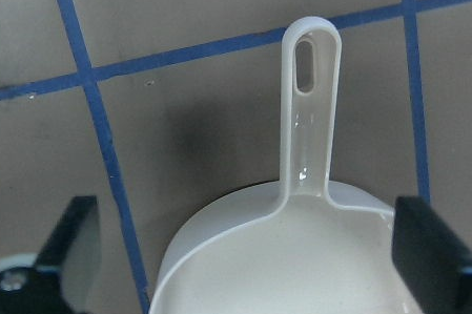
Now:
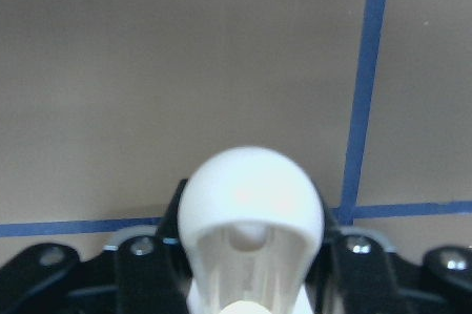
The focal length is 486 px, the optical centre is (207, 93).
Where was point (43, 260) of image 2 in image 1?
on the gripper
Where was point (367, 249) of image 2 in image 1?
on the gripper
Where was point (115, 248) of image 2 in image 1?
on the gripper
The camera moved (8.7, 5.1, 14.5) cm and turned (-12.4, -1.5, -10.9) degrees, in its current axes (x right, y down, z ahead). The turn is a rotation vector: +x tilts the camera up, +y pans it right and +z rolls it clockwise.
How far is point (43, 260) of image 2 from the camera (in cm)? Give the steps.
Match in image 1: it moves with the camera, so can't triangulate
Depth by eye ~ 10.1 cm
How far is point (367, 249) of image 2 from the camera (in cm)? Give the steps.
Match in image 1: it moves with the camera, so can't triangulate
Depth by eye ~ 10.2 cm
